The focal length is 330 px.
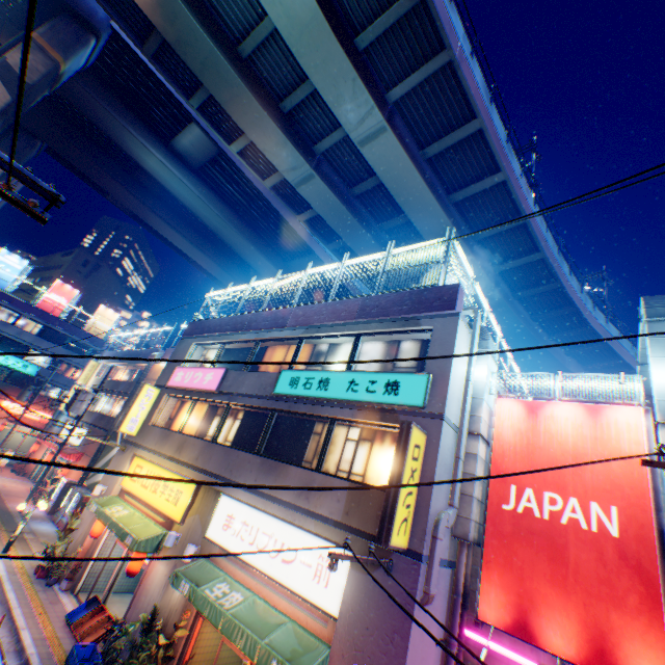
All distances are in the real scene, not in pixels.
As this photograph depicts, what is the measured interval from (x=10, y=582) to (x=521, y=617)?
683 inches

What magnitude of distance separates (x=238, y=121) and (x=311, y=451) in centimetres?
1847

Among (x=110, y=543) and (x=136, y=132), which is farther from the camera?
(x=136, y=132)

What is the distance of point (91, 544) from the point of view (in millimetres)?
14250

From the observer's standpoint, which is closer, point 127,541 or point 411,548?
point 411,548

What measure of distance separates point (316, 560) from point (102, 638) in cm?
835

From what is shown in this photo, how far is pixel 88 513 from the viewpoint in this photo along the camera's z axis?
15188 mm

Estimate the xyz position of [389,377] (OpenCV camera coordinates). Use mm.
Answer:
(1617, 1290, 9492)

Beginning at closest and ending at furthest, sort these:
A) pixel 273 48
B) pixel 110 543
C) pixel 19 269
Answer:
pixel 110 543 → pixel 273 48 → pixel 19 269

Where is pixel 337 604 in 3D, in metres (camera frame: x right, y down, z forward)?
(0.10, 6.01, 7.35)

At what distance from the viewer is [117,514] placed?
1305cm

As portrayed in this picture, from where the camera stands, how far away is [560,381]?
8070mm

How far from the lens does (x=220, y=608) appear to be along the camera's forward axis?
7992 mm

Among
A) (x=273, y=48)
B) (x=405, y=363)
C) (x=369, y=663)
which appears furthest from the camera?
(x=273, y=48)

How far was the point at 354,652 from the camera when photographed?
6.61 metres

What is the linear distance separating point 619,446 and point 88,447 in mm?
32435

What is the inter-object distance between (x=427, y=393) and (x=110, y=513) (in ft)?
43.1

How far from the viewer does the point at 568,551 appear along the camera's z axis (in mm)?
6758

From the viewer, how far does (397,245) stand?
26.0m

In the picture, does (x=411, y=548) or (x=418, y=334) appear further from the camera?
(x=418, y=334)

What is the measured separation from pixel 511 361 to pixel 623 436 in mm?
10008

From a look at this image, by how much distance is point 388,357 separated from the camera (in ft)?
35.4

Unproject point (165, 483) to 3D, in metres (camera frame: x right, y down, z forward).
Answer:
(-6.65, 6.03, 13.26)
